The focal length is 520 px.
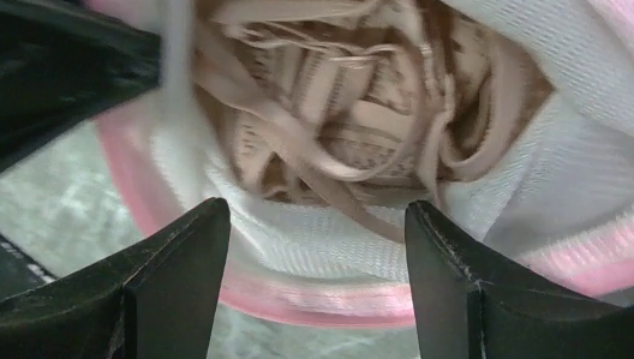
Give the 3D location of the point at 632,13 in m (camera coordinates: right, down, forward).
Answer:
(0.049, -0.026, 0.077)

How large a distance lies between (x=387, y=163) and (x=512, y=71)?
38 millimetres

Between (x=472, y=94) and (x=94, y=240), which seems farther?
(x=94, y=240)

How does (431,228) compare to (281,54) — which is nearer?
(431,228)

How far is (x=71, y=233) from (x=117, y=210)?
0.044 meters

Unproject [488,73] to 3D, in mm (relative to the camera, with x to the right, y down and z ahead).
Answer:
(41, -25, 122)

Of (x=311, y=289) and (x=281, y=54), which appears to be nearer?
(x=281, y=54)

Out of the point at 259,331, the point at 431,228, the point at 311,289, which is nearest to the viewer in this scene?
the point at 431,228

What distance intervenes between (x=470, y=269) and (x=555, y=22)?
0.045 meters

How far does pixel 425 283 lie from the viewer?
113 millimetres

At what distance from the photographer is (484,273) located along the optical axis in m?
0.089

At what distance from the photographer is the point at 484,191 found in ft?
0.420

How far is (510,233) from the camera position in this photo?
0.130 metres

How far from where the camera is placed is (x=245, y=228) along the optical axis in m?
0.164

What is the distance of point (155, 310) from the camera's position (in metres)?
0.091

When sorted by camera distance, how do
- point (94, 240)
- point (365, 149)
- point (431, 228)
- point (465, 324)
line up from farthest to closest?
point (94, 240)
point (365, 149)
point (431, 228)
point (465, 324)

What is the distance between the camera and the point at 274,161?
0.158 meters

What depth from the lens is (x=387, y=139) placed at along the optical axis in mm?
135

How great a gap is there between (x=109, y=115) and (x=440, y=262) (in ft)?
0.345

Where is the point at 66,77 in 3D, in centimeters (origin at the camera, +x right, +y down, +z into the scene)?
(-6.5, -2.7, 13.7)

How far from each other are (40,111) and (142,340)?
8.1 centimetres

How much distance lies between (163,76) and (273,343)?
0.407 ft

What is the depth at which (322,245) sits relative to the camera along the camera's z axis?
155mm
